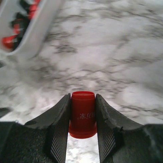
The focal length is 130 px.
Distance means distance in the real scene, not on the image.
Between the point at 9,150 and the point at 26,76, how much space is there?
0.378 metres

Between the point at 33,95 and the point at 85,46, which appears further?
the point at 33,95

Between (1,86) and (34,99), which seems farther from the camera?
(1,86)

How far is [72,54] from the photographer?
330 millimetres

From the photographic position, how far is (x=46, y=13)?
1.116 ft

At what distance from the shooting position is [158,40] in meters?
0.249

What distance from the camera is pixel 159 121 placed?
0.220m

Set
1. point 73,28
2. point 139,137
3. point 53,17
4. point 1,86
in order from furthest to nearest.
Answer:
1. point 1,86
2. point 53,17
3. point 73,28
4. point 139,137

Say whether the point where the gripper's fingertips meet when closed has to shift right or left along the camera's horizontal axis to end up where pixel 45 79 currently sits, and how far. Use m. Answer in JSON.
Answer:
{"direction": "left", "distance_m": 0.093}

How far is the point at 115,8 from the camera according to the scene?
0.305m

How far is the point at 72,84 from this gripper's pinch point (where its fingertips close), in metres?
0.164

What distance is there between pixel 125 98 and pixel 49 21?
11.03 inches

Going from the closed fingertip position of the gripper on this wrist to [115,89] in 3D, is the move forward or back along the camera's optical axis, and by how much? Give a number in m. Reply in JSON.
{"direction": "forward", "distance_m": 0.115}

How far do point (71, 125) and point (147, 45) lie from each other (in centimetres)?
21.9

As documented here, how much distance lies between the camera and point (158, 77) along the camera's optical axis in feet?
0.771

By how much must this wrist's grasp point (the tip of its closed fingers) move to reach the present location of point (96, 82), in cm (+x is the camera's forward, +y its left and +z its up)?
(13.6, -3.4, 1.8)

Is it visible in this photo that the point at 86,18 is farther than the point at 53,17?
No

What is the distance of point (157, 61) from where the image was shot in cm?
24.2

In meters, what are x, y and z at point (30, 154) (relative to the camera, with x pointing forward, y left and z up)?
(0.041, 0.016, -0.022)

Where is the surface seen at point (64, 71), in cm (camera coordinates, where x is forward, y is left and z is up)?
(32.9, 4.3, 2.4)

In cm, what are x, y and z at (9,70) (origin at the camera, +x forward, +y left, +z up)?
(41.9, 22.2, 3.4)

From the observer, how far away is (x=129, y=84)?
0.255 metres

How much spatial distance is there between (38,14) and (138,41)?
0.236m

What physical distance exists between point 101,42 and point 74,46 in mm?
71

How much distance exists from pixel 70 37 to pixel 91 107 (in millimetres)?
260

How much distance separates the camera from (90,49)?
0.310m

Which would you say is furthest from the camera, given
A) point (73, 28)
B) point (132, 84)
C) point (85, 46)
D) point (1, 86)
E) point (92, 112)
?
point (1, 86)
